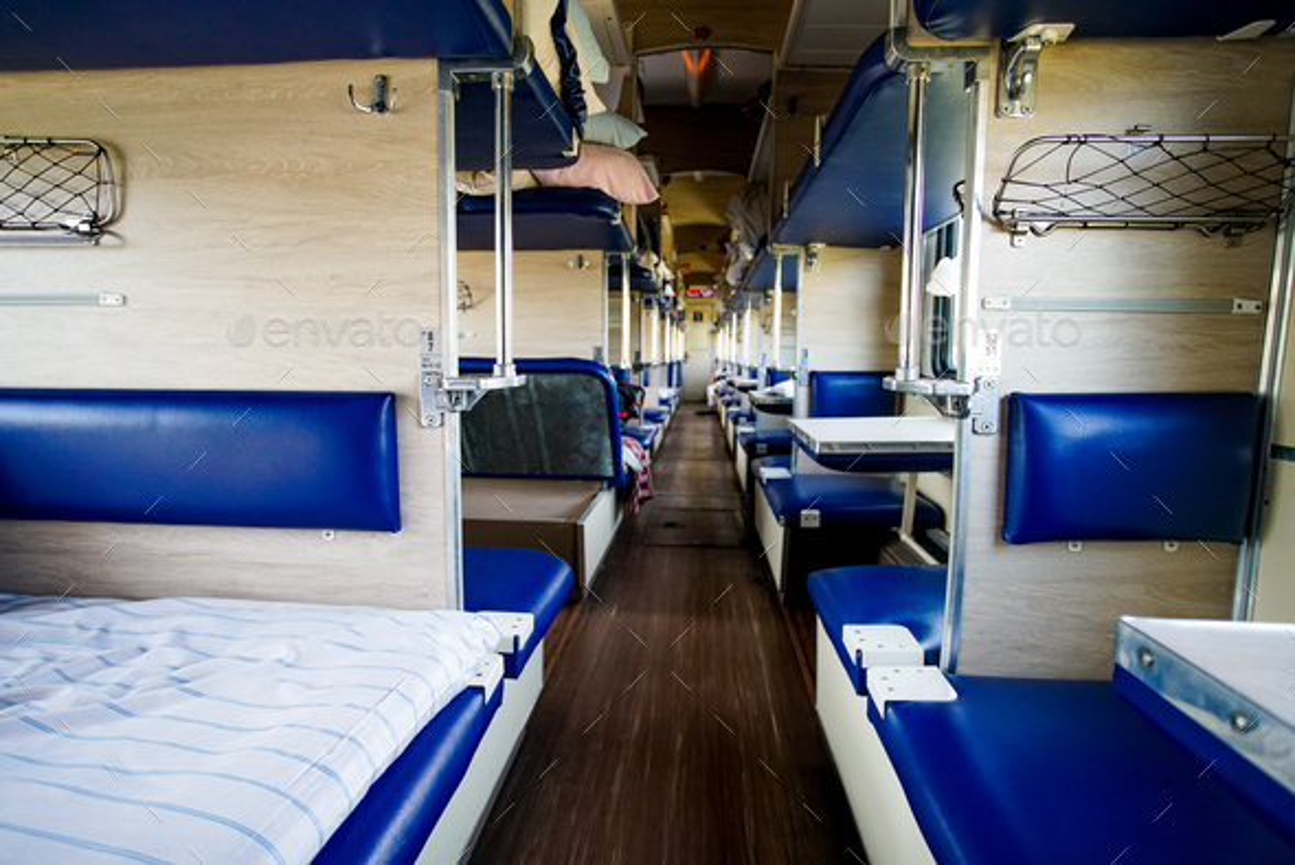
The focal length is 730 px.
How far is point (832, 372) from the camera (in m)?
2.779
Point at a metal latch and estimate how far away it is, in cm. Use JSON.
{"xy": [453, 387], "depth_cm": 124.7}
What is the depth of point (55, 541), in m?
1.365
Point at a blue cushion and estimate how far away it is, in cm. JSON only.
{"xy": [1129, 466], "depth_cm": 117.2}
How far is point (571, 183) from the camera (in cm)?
243.6
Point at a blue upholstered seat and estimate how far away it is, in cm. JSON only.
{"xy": [843, 499], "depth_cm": 224.4}
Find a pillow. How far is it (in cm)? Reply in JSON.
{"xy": [604, 174], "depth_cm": 242.3}
